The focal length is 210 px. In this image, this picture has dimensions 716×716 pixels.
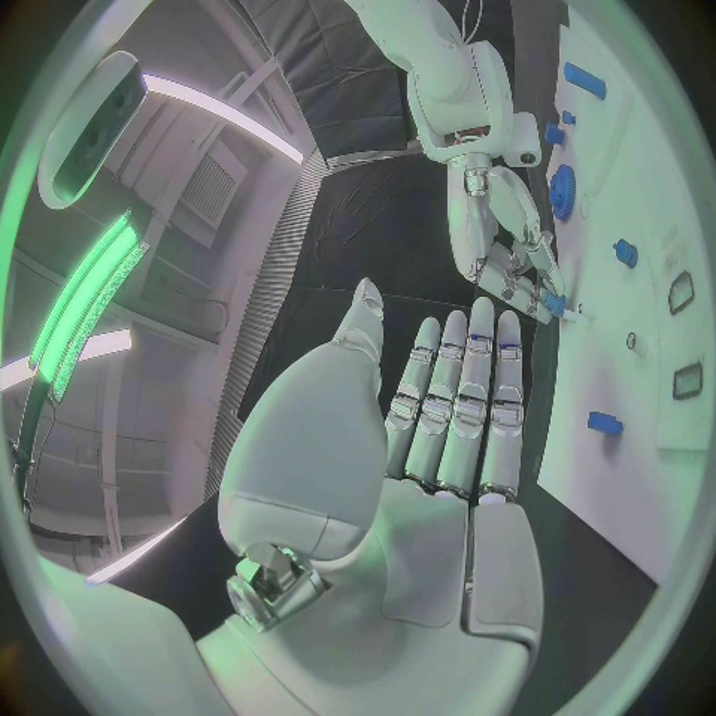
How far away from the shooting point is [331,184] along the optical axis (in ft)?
3.985

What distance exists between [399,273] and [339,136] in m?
0.931

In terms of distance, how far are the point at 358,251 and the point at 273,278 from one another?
0.694 m

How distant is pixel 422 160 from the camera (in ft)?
2.974

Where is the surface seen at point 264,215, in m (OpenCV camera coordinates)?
(-0.873, -1.064, 1.537)

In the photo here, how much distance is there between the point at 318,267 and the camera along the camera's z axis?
111.2 centimetres

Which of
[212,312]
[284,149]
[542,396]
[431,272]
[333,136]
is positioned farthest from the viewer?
[212,312]

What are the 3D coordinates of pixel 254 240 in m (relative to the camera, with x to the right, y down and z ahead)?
(-0.935, -0.849, 1.512)

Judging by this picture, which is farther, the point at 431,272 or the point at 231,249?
the point at 231,249

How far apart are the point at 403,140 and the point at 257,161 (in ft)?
5.564

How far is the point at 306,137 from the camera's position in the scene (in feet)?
5.140

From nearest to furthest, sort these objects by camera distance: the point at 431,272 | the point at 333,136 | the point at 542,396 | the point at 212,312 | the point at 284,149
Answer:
1. the point at 542,396
2. the point at 431,272
3. the point at 333,136
4. the point at 284,149
5. the point at 212,312

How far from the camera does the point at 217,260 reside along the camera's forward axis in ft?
5.067

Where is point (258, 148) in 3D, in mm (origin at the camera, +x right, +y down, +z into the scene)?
(-1125, -1885, 1588)

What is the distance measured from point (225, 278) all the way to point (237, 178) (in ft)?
2.982

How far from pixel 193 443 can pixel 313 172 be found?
215.0cm

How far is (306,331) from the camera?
1048 mm

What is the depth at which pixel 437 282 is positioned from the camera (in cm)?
77.0

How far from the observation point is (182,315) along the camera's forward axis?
1384 millimetres

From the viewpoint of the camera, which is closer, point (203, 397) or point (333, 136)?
point (333, 136)

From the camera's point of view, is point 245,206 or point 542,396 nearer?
point 542,396

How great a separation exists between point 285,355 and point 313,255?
51.3cm

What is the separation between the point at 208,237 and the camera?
1.467 metres
